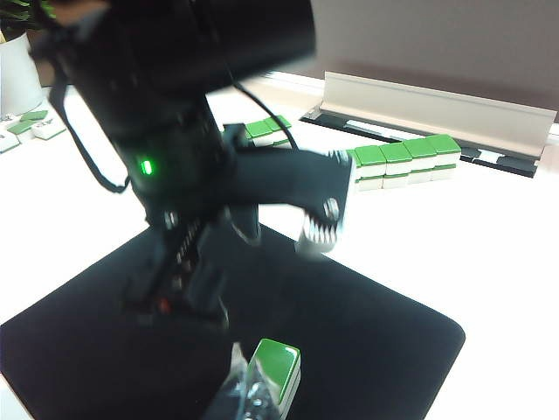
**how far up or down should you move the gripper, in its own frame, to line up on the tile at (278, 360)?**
17.2 centimetres down

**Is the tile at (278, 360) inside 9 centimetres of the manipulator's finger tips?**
no

